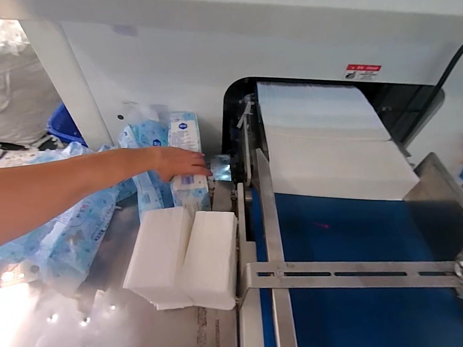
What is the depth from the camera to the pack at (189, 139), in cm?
66.1
